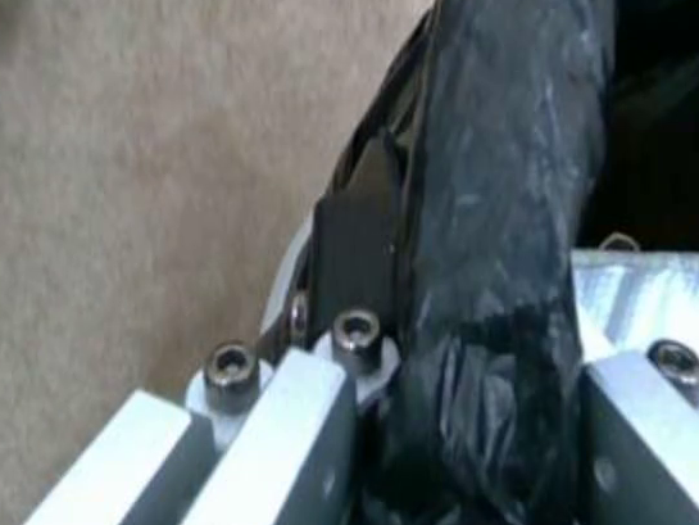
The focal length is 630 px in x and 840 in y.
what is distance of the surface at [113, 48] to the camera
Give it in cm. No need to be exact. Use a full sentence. Along the camera's viewing axis, the surface at [113, 48] is 53 cm out.
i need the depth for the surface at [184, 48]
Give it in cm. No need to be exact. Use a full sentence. Looking through the camera, the surface at [184, 48] is about 55 cm away.
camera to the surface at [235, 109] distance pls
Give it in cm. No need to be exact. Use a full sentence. The z-distance from the camera to the surface at [235, 109] is 55 cm.
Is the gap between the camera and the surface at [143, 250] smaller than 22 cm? no
